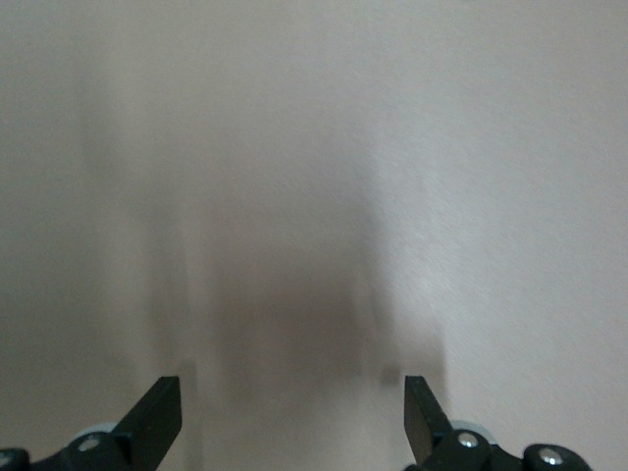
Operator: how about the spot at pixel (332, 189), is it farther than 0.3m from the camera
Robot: no
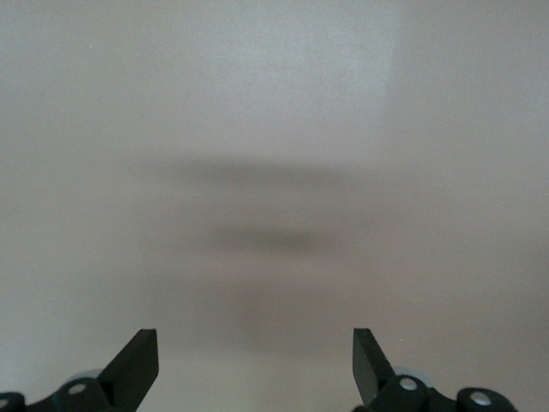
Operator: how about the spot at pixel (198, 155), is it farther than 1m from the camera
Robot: no
